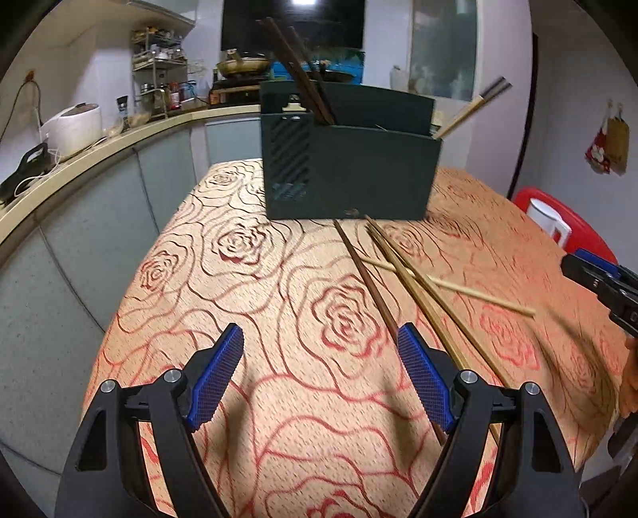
Distance of the surface at (253, 202) from the lens? [centimeters] A rough figure will do.
=> 33 centimeters
Distance of the surface at (320, 343) from the lens? [centimeters] A rough figure will do.
=> 16 centimeters
Distance of the surface at (359, 402) from the lens? [centimeters] A rough figure will do.
=> 13 centimeters
Distance of the surface at (426, 282) from the lens? [centimeters] A rough figure will do.
=> 21 centimeters
